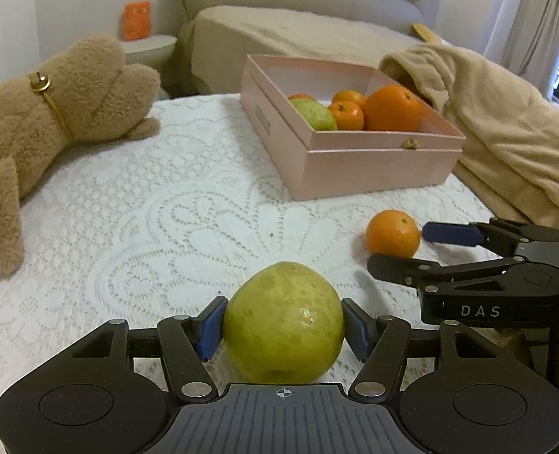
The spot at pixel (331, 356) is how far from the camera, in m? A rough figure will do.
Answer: 0.11 meters
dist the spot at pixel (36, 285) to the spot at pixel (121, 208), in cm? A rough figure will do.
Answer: 9 centimeters
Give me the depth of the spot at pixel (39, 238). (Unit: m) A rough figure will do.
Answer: 0.18 meters
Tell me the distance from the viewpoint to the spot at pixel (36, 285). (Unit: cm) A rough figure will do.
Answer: 15 centimeters
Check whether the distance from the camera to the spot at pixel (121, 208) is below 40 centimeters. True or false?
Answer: true
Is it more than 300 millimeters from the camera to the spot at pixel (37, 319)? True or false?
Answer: false
